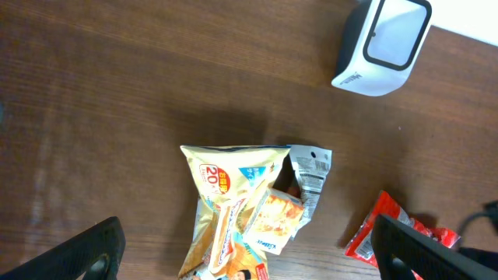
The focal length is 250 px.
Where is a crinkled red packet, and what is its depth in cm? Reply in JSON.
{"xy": [359, 248], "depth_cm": 38.6}
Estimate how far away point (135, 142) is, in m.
0.33
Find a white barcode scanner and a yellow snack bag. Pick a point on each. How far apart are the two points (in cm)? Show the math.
White barcode scanner: pixel (387, 23), depth ≈ 31.1 cm
Yellow snack bag: pixel (274, 222), depth ≈ 30.9 cm
Offset in the image plane ≈ 28.3 cm
Depth offset = 31.1 - 30.9 = 0.2 cm
Total distance = √(offset in the image plane² + depth offset²) = √(28.3² + 0.2²) = 28.3 cm
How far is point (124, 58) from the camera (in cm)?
32.2
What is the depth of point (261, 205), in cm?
30.2
